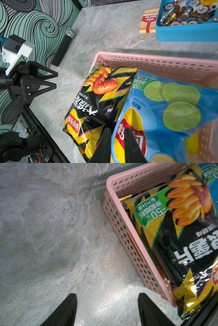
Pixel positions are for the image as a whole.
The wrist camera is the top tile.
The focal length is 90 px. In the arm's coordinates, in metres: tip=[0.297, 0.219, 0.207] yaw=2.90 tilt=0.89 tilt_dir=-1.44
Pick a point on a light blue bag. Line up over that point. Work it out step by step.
Light blue bag: at (166, 112)
Spot straight below the gripper: (129, 127)
Offset right in the picture ~ 0.053 m
Offset up in the picture ~ 0.020 m
Picture right, in the arm's axes = (cos(yaw), sin(yaw)) = (cos(2.90), sin(2.90)) = (-0.971, 0.239)
Picture up, in the arm's axes = (-sin(yaw), cos(yaw)) = (-0.239, -0.971)
Move = offset right * picture right + offset up * picture up = 0.053 * (-0.971, 0.239) + 0.020 * (-0.239, -0.971) = (-0.056, -0.007) m
New position = tip + move = (0.297, 0.219) + (-0.056, -0.007) = (0.241, 0.212) m
Distance to move = sqrt((-0.056)**2 + (-0.007)**2) = 0.056 m
Lined up to begin with (within 0.02 m)? 0.056 >= 0.02, so no
